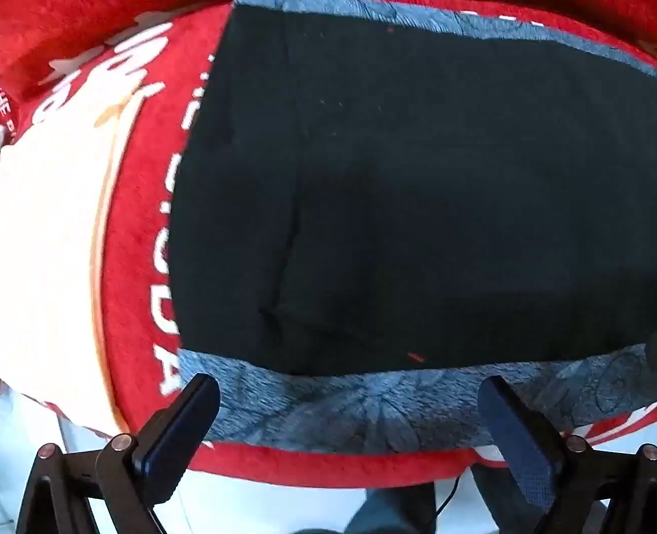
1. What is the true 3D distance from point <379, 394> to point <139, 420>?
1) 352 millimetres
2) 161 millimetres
2) 161 millimetres
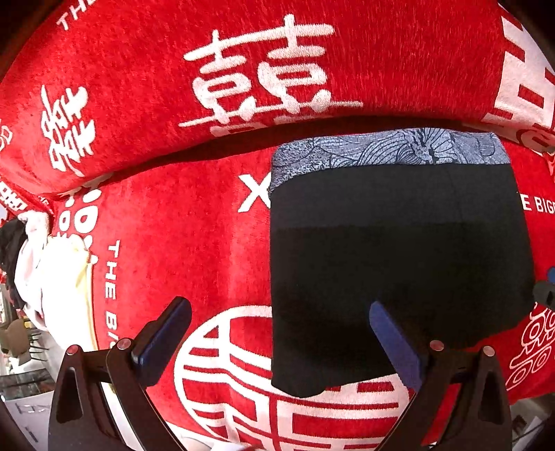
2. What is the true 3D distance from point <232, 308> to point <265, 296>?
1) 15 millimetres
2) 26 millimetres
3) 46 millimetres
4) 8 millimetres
3) 46 millimetres
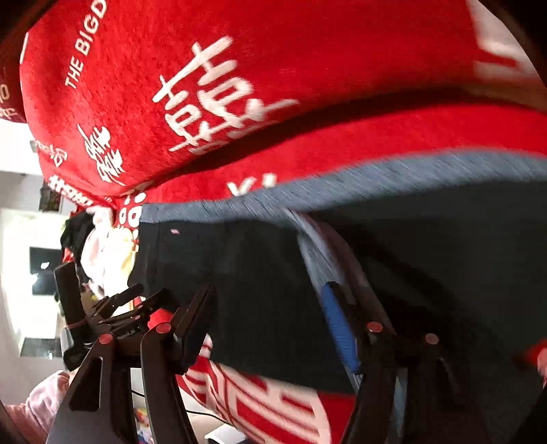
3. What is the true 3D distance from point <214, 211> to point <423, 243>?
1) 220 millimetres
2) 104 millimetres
1) 220 millimetres
